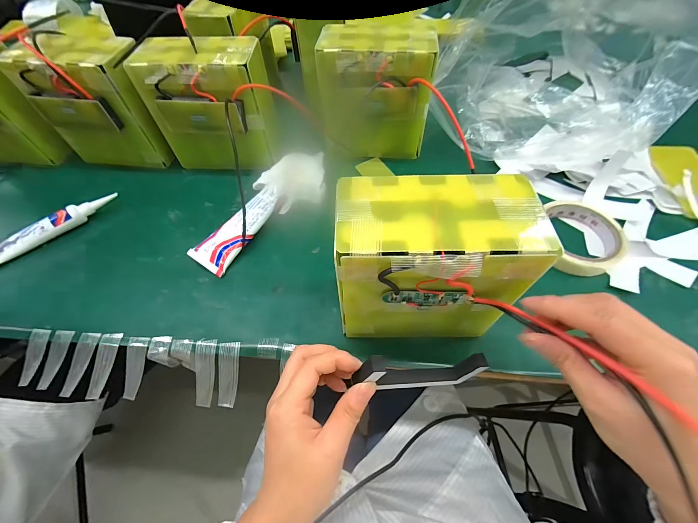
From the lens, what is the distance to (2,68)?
0.360 meters

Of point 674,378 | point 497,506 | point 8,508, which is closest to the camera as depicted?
point 674,378

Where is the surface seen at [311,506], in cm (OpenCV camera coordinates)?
(-2.3, 15.2, 18.5)

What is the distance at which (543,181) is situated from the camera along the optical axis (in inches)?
16.21

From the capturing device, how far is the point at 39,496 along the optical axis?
0.493 metres

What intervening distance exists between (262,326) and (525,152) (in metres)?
0.409

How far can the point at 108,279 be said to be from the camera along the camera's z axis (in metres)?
0.354

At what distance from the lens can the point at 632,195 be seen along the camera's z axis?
1.269 feet

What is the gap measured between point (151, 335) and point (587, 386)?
14.59 inches

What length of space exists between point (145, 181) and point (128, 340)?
0.816 ft

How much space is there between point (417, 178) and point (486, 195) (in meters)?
0.049

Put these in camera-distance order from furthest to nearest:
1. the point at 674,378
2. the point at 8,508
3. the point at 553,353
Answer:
the point at 8,508 > the point at 553,353 > the point at 674,378

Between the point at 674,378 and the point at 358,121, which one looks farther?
the point at 358,121

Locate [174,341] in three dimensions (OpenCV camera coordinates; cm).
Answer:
(-17.9, 8.2, 30.6)

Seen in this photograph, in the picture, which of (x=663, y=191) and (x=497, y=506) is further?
(x=663, y=191)

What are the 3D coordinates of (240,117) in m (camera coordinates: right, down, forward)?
(-0.134, -0.178, 0.370)

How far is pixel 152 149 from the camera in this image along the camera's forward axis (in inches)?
17.11

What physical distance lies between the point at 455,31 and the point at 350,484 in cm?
61.1

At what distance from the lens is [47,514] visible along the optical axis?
719 millimetres

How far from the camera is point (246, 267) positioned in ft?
1.174

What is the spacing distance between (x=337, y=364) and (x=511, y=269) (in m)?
0.135

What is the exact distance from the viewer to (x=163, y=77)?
13.53 inches

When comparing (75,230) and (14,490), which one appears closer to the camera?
(75,230)
